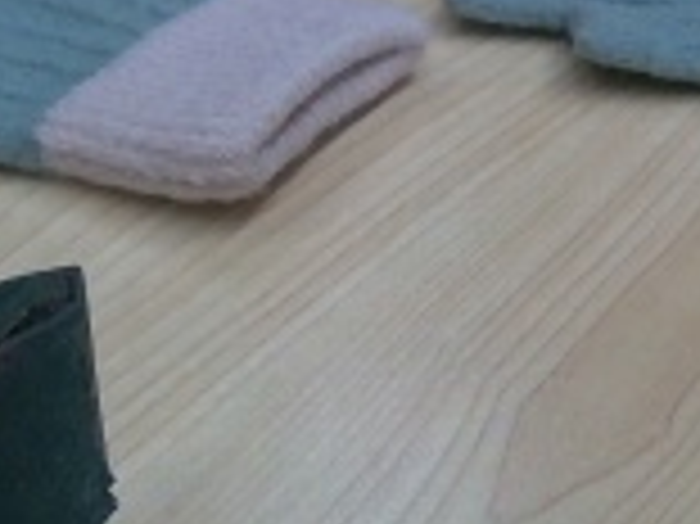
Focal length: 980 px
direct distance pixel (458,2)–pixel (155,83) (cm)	8.8
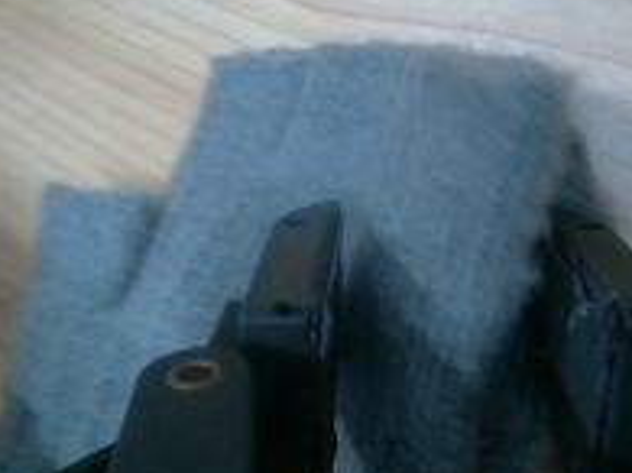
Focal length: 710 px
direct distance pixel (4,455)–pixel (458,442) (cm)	9.4
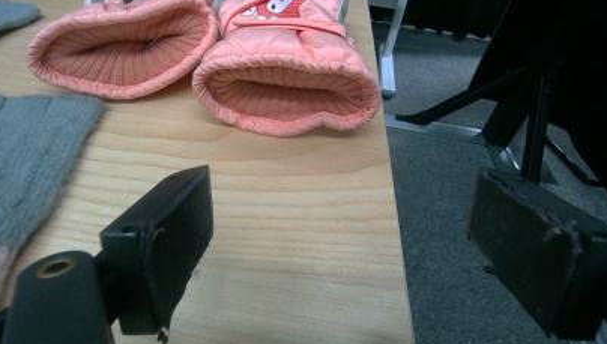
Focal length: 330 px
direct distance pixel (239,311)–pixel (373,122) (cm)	14.2
